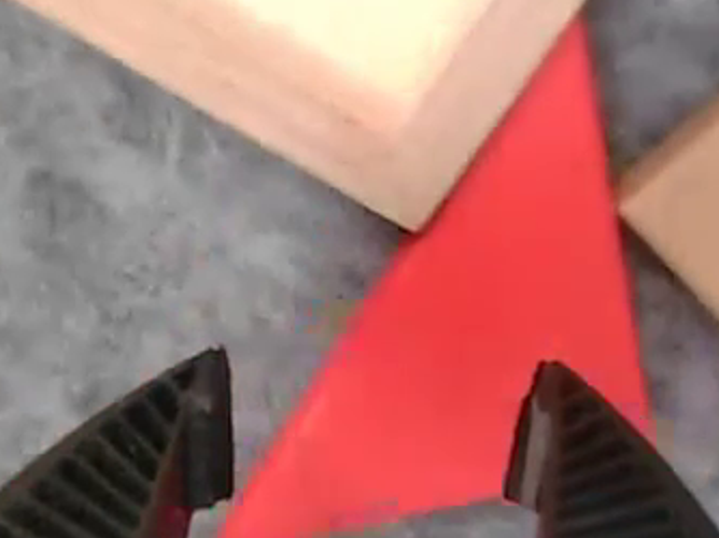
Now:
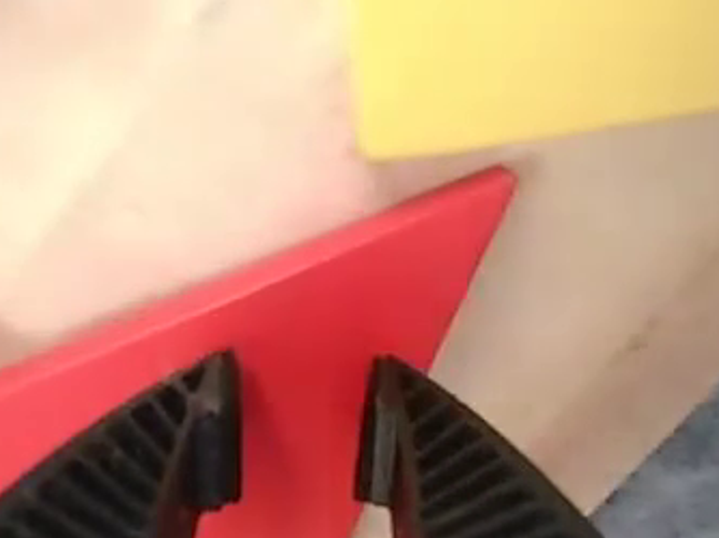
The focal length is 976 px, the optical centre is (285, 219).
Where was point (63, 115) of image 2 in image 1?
out of view
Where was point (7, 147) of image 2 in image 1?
out of view
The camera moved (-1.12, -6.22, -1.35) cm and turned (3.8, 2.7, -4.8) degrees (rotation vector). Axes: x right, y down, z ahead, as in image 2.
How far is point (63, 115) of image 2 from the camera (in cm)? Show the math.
In image 1: out of view, so can't triangulate
Estimated depth: about 12.7 cm
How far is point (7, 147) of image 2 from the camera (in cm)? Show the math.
In image 1: out of view, so can't triangulate
Estimated depth: about 12.8 cm
